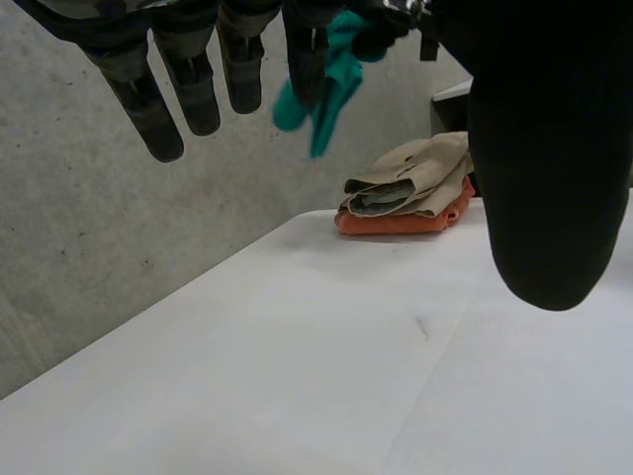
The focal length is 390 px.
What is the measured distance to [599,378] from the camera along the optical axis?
0.299 m

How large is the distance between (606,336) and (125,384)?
20.52 inches

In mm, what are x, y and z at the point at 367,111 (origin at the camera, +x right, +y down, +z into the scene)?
(165, -428, 1281)

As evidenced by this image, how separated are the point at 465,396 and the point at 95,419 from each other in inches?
15.46

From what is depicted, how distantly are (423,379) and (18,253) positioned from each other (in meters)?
0.580

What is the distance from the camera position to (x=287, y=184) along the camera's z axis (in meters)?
0.992

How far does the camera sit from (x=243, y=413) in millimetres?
372

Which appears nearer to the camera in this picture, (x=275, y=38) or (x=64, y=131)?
(x=64, y=131)

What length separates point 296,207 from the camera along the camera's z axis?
1.019m

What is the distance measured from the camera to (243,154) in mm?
883

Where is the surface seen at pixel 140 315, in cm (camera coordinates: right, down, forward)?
(-31.3, 13.2, 68.6)

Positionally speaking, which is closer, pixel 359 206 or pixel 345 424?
pixel 345 424

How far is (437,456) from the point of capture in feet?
0.904

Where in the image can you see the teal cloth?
(340, 81)

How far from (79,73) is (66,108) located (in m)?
0.063

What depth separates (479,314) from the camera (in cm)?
41.4

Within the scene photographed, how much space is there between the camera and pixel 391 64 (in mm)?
1401

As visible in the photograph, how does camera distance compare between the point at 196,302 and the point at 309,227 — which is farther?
the point at 309,227
